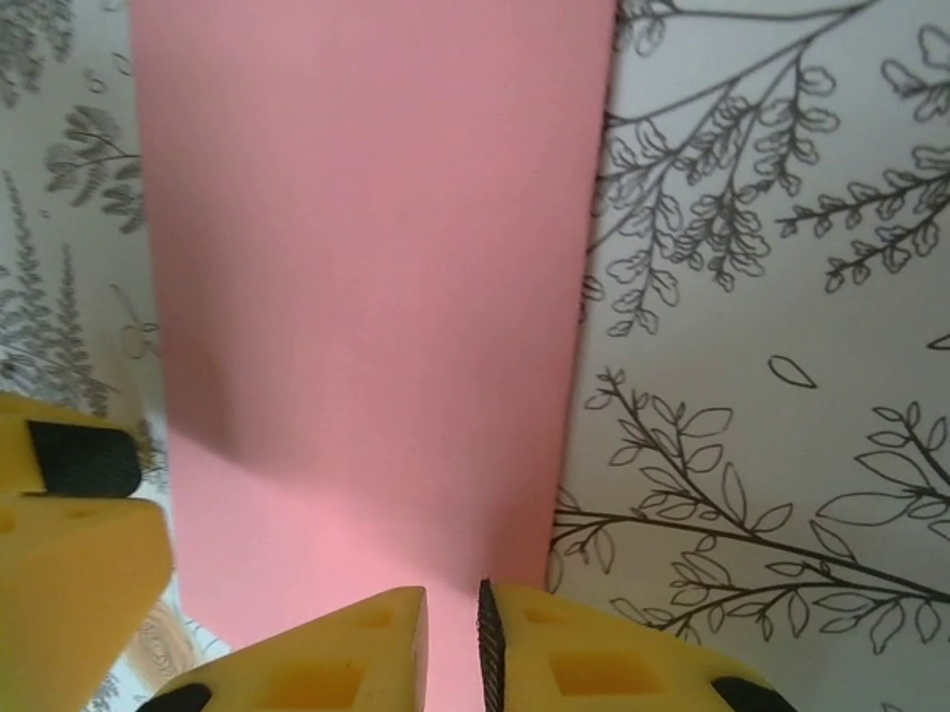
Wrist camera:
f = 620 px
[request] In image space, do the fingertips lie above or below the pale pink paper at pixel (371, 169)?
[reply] below
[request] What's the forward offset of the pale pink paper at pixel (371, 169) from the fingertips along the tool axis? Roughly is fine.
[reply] 3 cm
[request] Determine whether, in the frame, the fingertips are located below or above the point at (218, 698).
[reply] above
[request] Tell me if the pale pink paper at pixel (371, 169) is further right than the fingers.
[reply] no
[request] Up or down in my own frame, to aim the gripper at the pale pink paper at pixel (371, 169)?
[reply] up
